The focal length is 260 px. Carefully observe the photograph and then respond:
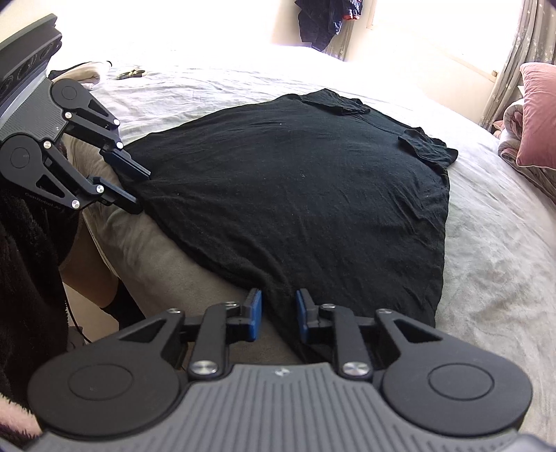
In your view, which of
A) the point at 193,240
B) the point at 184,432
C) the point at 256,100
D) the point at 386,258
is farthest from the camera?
the point at 256,100

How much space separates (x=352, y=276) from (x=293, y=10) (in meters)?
2.821

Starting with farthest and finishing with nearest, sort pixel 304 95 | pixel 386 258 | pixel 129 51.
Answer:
pixel 129 51 > pixel 304 95 > pixel 386 258

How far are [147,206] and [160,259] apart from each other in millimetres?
55

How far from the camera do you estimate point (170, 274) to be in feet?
0.584

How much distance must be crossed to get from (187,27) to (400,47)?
2.016 metres

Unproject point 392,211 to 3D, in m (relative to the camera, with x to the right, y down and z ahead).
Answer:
(0.120, -0.021, 0.261)

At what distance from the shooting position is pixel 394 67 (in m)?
2.080

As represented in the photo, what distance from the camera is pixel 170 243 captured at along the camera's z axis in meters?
0.191

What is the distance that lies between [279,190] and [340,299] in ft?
0.400

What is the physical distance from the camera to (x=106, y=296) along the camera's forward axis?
0.402m

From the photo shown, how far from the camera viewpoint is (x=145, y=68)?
0.651 m

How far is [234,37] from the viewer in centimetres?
174.7

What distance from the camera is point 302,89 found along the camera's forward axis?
599 mm

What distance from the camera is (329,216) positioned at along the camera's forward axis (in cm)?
23.3

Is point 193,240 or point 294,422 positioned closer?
point 294,422

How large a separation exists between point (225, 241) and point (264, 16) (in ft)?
8.331

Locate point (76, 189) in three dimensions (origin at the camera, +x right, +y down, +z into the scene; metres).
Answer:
(-0.162, -0.033, 0.157)

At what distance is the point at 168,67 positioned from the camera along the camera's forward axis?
0.651 metres

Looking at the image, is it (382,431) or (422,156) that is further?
(422,156)

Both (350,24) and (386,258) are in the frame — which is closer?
(386,258)

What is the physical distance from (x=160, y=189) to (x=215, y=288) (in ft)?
0.369

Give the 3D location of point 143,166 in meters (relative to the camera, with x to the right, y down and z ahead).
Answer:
(-0.145, -0.068, 0.242)
